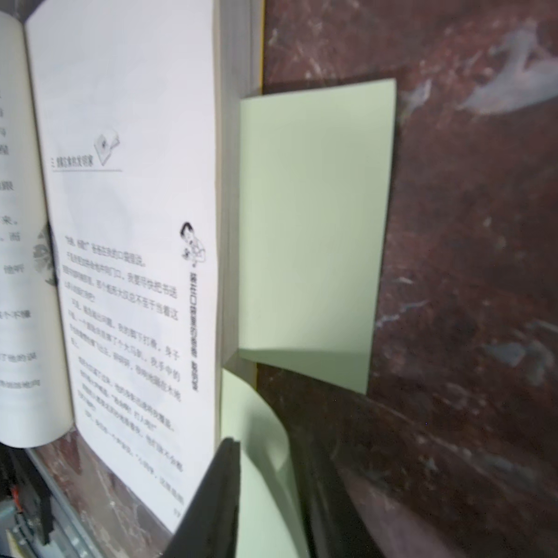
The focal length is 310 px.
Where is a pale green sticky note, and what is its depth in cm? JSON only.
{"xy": [318, 138], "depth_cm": 8.6}
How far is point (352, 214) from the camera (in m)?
0.084
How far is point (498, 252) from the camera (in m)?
0.068
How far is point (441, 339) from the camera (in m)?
0.077
